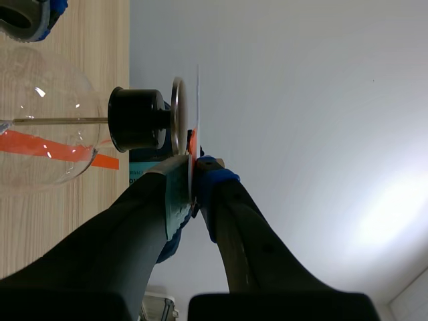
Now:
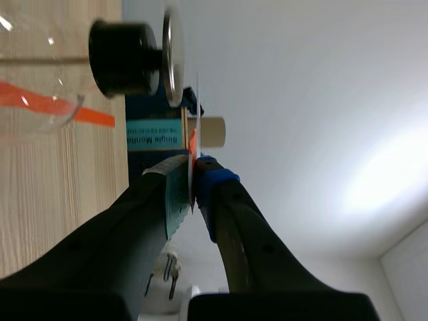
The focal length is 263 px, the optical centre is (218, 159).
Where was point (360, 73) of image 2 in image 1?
[353, 116]
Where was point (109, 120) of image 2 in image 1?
[113, 163]
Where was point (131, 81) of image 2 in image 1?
[142, 137]
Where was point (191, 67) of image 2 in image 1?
[192, 111]
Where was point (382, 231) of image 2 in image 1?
[388, 274]
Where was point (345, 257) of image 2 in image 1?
hidden
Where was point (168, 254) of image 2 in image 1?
[165, 299]
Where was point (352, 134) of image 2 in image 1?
[350, 174]
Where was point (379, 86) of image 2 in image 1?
[372, 128]
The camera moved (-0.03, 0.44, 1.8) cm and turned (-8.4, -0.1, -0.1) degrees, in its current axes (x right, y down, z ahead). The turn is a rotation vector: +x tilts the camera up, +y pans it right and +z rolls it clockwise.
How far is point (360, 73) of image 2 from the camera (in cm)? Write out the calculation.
Same point in image 1: (353, 116)
Lens distortion: small
With the camera's turn undone = (353, 116) rotated by (8.4, 0.1, 0.1) degrees = (359, 75)
Shift in y = 75 - 73 = 2 px, too small to triangulate
Depth ≈ 100.0 cm
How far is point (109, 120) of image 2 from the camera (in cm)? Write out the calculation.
Same point in image 1: (113, 163)
Lens distortion: small
With the camera's turn undone = (113, 163) rotated by (8.4, 0.1, 0.1) degrees = (113, 124)
Shift in x = 113 - 109 = 4 px, too small to triangulate
Depth ≈ 43.1 cm
